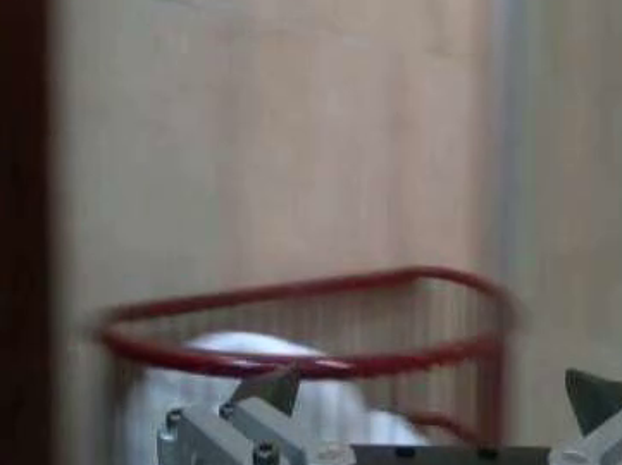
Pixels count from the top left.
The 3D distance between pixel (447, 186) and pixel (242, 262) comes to 10 inches.
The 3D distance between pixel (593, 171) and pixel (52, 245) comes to 25 inches.
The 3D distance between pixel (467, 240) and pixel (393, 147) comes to 6 inches.
